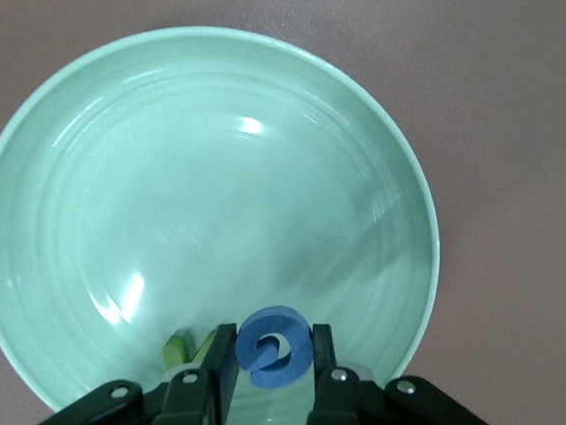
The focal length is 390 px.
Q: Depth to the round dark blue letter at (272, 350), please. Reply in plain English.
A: Looks like 15.2 cm.
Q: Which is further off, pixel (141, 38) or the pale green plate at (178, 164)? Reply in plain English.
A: The pale green plate at (178, 164) is more distant.
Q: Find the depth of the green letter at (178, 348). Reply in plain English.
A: About 19.4 cm.
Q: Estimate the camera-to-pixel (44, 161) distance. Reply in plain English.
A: 16.9 cm or so.
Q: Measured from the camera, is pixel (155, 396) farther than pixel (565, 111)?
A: no
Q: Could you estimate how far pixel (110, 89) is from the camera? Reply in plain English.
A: I'd estimate 16.1 cm.
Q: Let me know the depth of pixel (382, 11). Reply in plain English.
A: 16.6 cm, roughly.
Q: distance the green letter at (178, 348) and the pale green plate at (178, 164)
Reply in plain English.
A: approx 9.1 cm
